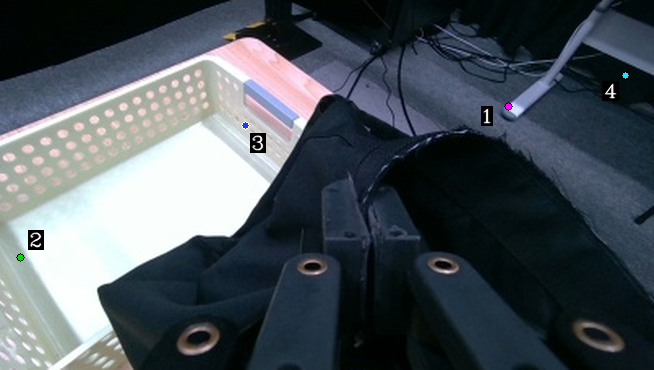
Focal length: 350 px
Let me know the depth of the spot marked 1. 159cm
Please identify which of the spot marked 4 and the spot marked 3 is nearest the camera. The spot marked 3
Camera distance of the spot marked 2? 32cm
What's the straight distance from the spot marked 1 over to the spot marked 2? 173cm
